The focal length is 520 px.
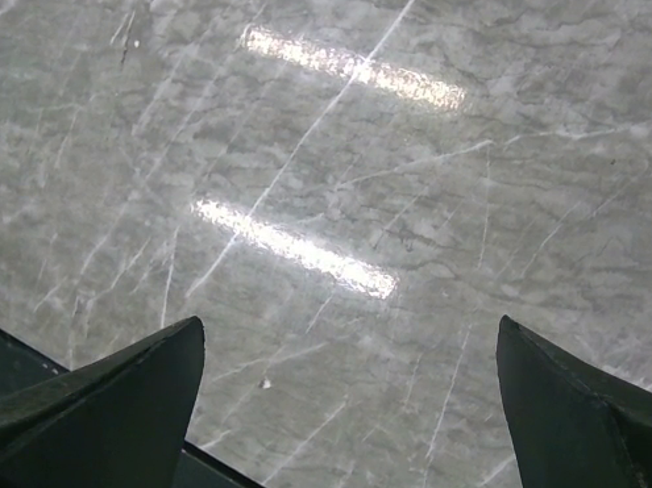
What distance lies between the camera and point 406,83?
0.953 ft

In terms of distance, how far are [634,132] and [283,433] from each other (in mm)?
274

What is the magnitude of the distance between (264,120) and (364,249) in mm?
103

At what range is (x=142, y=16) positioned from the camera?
1.182 feet

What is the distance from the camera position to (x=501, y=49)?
0.268m

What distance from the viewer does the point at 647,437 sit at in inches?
2.57

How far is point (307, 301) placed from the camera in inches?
12.91

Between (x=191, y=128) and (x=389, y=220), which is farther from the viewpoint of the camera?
(x=191, y=128)

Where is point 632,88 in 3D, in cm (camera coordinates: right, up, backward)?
(15.0, 7.6, -24.4)

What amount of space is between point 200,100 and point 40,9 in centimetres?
15.6

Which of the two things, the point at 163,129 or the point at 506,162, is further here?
the point at 163,129

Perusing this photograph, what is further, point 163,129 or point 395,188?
point 163,129

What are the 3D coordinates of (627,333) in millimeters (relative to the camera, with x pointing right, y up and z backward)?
(155, -46, -253)

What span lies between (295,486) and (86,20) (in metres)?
0.354

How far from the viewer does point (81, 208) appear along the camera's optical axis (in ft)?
1.310

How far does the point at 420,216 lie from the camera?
29.3cm

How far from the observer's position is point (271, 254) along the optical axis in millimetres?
335

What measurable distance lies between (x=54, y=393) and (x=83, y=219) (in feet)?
1.102

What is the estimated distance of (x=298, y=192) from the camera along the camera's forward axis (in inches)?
12.76

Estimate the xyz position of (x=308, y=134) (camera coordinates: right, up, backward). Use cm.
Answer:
(-1.0, 6.6, -31.8)

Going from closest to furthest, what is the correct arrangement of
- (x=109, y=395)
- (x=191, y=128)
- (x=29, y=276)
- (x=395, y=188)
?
(x=109, y=395)
(x=395, y=188)
(x=191, y=128)
(x=29, y=276)

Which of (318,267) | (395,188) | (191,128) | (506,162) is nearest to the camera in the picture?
(506,162)

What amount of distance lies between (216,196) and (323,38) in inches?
4.73
